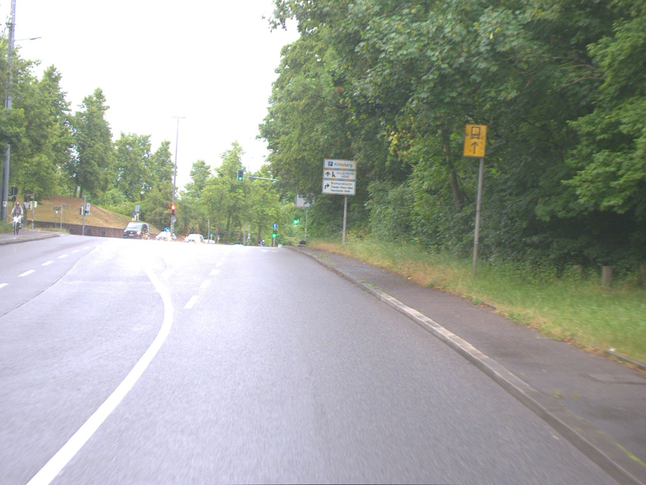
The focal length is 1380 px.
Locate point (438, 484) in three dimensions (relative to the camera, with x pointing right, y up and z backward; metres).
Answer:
(0.66, -1.38, -7.95)

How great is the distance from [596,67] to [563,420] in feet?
56.9

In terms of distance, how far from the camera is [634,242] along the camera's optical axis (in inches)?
1064

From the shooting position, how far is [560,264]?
27392 mm

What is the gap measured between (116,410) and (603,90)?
17110 mm

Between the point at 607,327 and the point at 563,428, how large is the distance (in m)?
6.19

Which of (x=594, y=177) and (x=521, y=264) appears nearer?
(x=594, y=177)

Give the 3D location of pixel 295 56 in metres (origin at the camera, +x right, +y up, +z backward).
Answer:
(-1.30, 8.58, -64.41)

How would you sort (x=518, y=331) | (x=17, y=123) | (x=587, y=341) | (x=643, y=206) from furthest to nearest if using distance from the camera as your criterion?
(x=17, y=123) → (x=643, y=206) → (x=518, y=331) → (x=587, y=341)

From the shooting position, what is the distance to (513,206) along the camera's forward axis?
29732mm

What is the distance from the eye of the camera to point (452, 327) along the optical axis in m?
17.7

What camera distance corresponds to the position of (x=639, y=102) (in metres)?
23.1

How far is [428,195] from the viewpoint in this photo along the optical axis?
131ft

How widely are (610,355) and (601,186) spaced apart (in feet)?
30.3

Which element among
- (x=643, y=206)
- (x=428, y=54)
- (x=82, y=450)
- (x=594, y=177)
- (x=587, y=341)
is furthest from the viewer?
(x=643, y=206)

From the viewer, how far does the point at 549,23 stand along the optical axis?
27.1 meters

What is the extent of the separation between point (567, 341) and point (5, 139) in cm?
6597

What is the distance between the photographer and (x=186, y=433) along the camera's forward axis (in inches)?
377

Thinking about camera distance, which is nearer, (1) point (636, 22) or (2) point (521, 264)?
(1) point (636, 22)

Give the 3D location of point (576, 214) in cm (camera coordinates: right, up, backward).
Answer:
(481, 52, -2621)

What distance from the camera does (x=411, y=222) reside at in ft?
153

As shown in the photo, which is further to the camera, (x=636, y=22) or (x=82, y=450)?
(x=636, y=22)

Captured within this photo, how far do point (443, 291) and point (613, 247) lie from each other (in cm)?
357
